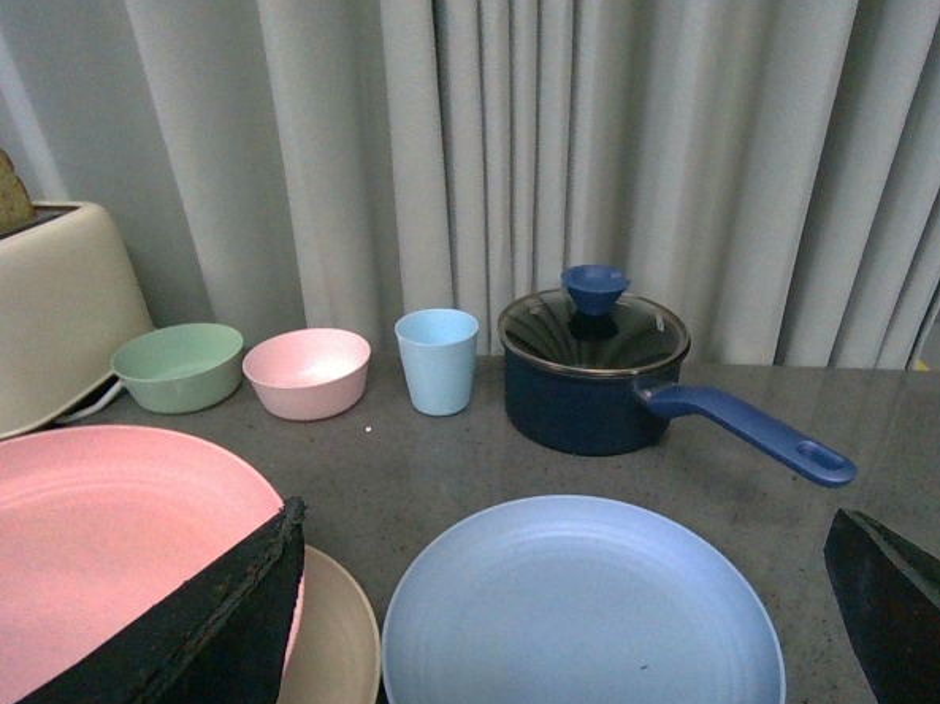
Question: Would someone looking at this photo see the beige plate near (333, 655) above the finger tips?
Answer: no

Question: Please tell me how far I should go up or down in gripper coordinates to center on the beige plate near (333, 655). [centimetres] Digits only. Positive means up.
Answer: -23.5

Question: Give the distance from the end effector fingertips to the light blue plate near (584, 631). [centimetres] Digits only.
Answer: 31.1

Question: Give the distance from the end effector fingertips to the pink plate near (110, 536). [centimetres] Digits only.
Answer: 36.0

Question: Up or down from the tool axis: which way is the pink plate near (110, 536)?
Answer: down

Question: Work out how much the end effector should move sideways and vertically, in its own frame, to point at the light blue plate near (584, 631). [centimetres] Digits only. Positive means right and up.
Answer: 3.8, -25.1

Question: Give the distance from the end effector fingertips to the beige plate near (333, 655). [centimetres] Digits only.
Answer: 29.9

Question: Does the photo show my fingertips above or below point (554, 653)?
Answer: above

